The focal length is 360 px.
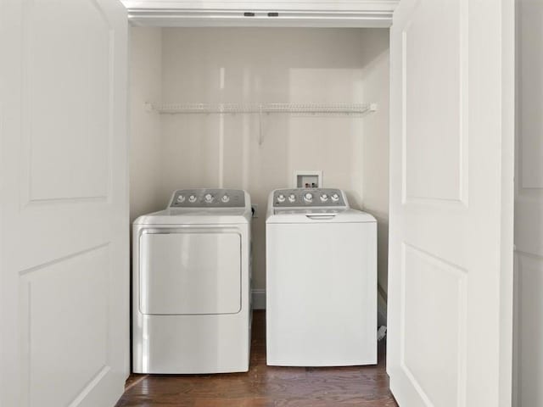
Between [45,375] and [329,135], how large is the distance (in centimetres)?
224

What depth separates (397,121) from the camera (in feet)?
5.12

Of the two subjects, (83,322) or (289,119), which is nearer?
(83,322)

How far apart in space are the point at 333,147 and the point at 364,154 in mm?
234

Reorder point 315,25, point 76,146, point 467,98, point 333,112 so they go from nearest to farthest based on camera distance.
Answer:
1. point 467,98
2. point 76,146
3. point 315,25
4. point 333,112

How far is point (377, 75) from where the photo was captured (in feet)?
7.73

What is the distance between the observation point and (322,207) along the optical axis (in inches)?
93.5

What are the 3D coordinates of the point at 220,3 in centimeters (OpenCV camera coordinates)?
(-24, -92, 164)

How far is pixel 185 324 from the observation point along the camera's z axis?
5.89 feet

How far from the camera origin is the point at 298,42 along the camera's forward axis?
271cm

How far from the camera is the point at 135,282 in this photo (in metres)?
1.79

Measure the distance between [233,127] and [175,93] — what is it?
1.66 feet

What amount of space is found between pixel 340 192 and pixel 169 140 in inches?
52.4

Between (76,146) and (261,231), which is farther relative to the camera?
(261,231)

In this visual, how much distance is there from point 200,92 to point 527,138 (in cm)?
220

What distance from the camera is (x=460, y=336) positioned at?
40.4 inches

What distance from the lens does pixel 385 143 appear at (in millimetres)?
2189

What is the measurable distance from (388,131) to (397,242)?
847mm

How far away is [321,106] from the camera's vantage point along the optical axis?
8.66 ft

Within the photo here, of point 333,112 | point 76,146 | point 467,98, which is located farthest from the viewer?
point 333,112

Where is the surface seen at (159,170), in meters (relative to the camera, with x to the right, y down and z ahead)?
(-0.83, -0.25, 2.65)

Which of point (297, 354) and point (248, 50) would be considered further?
point (248, 50)

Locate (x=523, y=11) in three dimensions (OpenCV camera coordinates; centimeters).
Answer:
(70, -54, 99)
